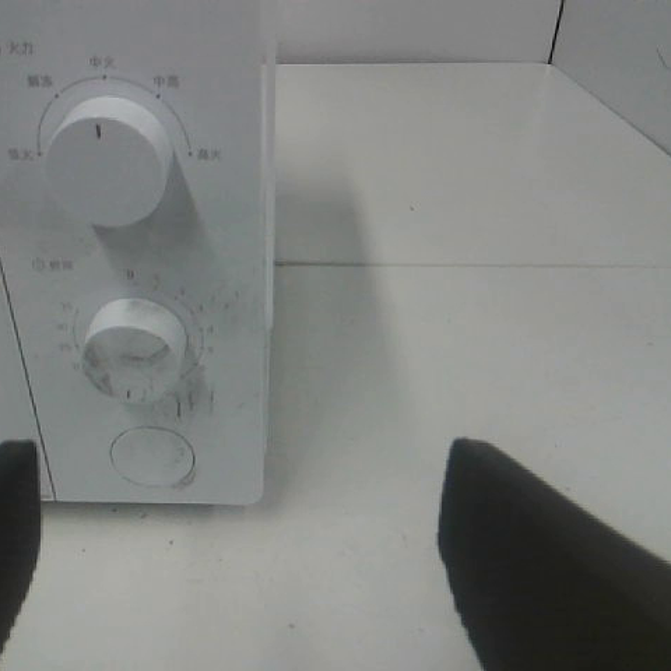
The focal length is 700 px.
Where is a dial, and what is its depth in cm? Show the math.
Location: (109, 150)
Edge pixels: (88, 221), (129, 99)
Apparent size = sqrt((129 - 88)^2 + (221 - 99)^2) = 129 px
Actual size ≈ 3.9 cm
Distance from the camera = focal length * actual size / apparent size = 700 * 3.9 / 129 = 21.2 cm
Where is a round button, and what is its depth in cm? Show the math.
Location: (153, 457)
Edge pixels: (111, 457), (193, 457)
Apparent size = 193 - 111 = 82 px
Actual size ≈ 3.6 cm
Distance from the camera = focal length * actual size / apparent size = 700 * 3.6 / 82 = 30.7 cm
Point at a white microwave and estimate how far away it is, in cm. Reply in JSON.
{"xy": [35, 178], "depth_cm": 23.1}
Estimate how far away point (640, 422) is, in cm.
38.4
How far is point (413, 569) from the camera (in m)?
0.305
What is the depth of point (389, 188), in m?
0.657
